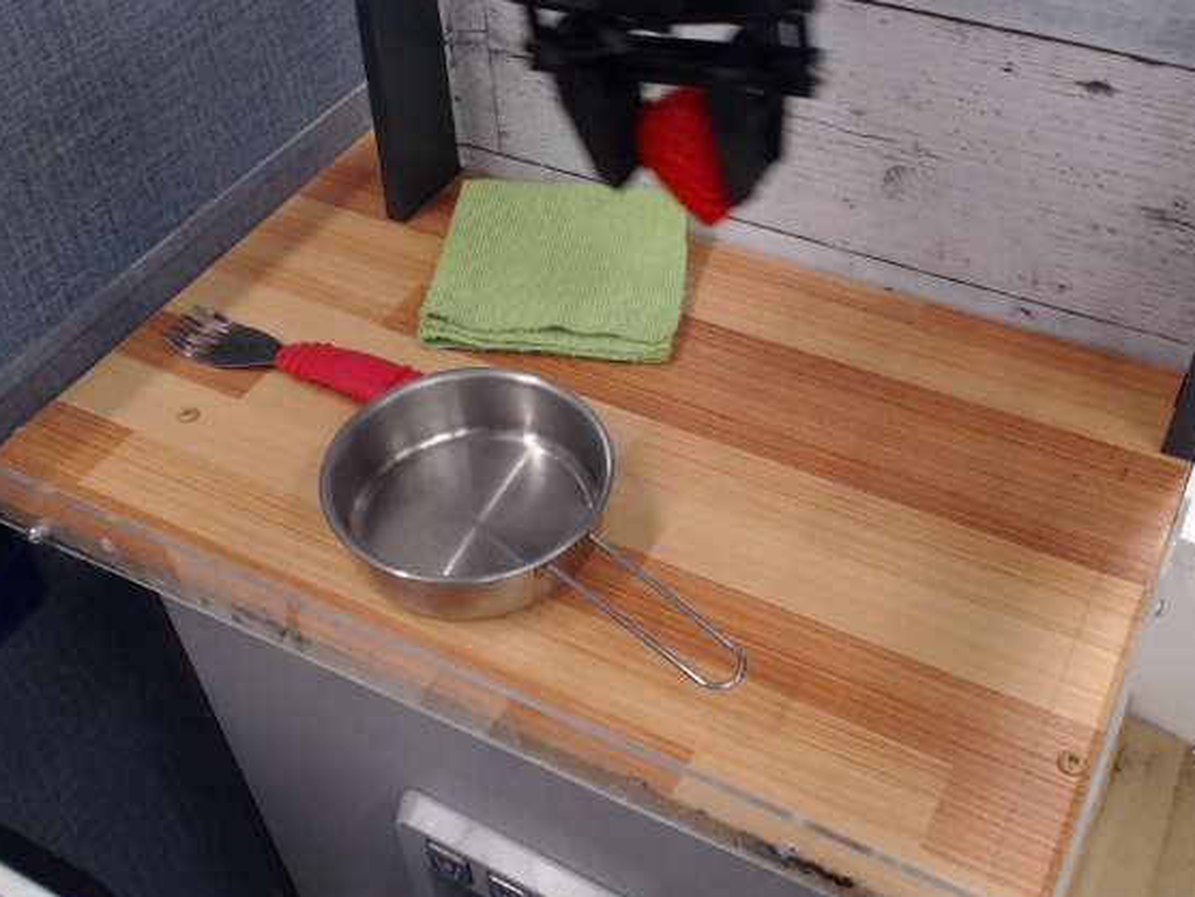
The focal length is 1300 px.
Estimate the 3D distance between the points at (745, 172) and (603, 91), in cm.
5.3
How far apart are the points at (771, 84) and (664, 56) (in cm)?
3.5
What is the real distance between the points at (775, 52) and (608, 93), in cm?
6.0
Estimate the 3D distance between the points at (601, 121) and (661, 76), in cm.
2.6
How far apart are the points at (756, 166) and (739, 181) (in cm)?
0.9
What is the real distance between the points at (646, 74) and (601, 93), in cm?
1.8
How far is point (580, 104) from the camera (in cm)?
41.1
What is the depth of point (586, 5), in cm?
38.6
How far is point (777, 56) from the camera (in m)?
0.379
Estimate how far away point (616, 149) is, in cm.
42.7
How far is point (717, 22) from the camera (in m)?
0.369
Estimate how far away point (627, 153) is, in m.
0.433
